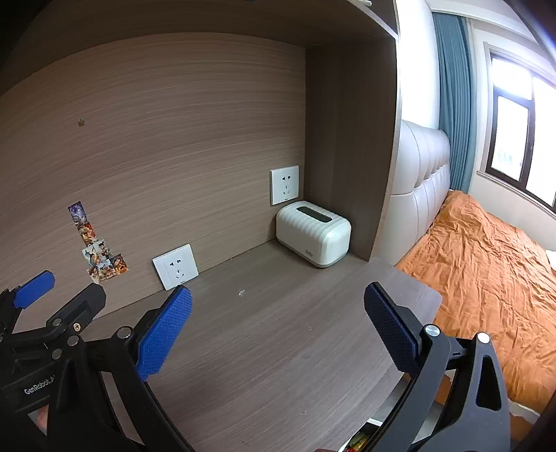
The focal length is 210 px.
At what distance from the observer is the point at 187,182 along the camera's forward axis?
0.363m

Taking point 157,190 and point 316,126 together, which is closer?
point 157,190

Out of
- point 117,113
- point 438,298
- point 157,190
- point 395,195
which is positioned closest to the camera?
point 117,113

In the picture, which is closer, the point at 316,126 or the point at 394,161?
the point at 394,161

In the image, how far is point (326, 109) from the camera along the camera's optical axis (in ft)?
1.380

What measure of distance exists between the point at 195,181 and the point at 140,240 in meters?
0.155

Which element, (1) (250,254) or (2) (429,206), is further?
(2) (429,206)

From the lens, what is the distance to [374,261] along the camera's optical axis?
0.481 m

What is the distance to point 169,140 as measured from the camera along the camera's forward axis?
0.307 metres

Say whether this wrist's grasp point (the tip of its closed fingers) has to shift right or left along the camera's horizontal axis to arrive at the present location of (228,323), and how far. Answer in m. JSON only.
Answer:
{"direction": "left", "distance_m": 0.087}

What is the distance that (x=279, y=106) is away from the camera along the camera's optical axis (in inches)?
16.41

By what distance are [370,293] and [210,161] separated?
0.363 m

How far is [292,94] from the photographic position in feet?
1.377

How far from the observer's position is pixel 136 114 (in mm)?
249

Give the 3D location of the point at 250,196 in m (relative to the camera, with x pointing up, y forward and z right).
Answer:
(0.070, 0.472, -0.059)

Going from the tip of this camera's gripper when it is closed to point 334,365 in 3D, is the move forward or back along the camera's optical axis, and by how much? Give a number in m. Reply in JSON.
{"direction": "forward", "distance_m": 0.144}

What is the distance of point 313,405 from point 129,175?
1.484 feet

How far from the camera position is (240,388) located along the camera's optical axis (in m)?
0.243

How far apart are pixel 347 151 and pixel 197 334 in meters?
0.471

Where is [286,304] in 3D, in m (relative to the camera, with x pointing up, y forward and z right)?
(-0.145, 0.388, 0.018)

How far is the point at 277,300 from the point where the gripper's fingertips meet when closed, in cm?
28.6

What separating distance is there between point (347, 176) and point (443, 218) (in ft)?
4.017

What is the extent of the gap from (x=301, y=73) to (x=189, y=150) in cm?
32.1

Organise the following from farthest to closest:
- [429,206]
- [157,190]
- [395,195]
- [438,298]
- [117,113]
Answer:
1. [429,206]
2. [395,195]
3. [438,298]
4. [157,190]
5. [117,113]

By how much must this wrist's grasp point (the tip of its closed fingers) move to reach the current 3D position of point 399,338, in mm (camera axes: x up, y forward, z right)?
(-10, -58, 51)

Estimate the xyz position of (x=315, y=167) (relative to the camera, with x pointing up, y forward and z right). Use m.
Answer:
(0.154, 0.516, 0.096)

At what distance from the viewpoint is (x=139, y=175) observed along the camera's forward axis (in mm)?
297
